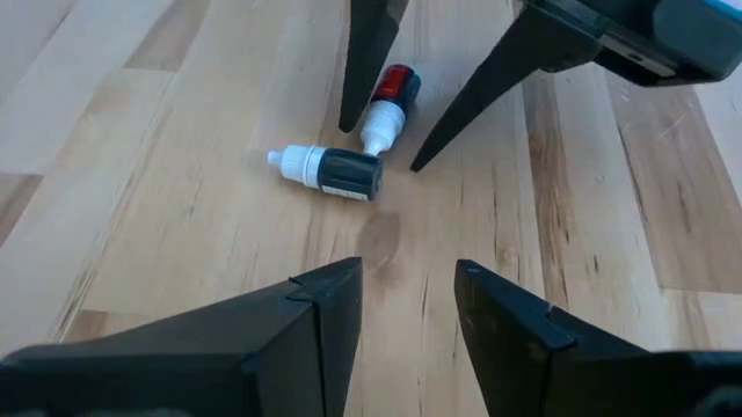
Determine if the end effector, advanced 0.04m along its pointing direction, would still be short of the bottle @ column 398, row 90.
yes
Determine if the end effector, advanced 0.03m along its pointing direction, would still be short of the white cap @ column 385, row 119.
yes
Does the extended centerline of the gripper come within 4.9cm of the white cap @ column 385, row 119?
yes
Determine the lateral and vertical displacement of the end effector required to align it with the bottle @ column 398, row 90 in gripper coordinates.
left: 0.002m, up: 0.046m
